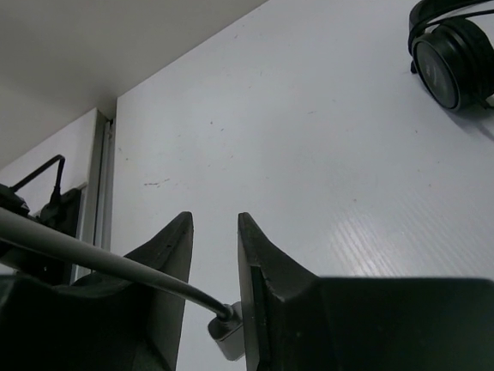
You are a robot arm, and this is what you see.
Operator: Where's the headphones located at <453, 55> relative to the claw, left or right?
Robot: right
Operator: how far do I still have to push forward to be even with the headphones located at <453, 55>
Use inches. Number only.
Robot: 5.7
